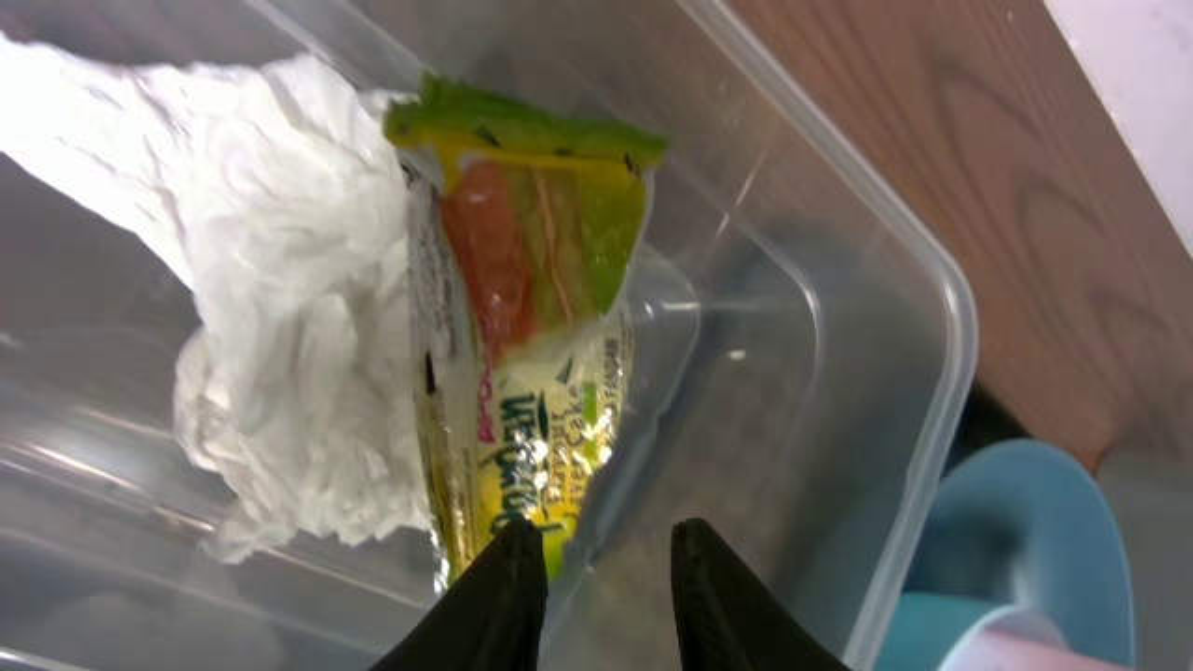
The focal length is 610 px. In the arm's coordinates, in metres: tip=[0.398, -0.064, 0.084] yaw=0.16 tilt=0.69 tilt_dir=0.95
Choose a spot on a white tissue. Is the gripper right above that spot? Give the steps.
White tissue: at (230, 159)
Where the gripper would land: (441, 457)
Gap right in the image ≈ -0.052 m
Gap up in the image ≈ 0.070 m
Image right, in the arm's axes = (cos(yaw), sin(yaw)) = (cos(0.16), sin(0.16)) = (0.987, 0.159)
Image up, in the arm's axes = (-sin(yaw), cos(yaw)) = (-0.159, 0.987)
Move = gap right · image right + gap up · image up = -0.052 · (0.987, 0.159) + 0.070 · (-0.159, 0.987) = (-0.062, 0.061) m
New position = tip + move = (0.398, -0.064) + (-0.062, 0.061) = (0.336, -0.003) m
Distance to move = √((-0.062)² + 0.061²) = 0.087 m
Lined up (within 0.02 m)? 0.087 ≥ 0.02, so no
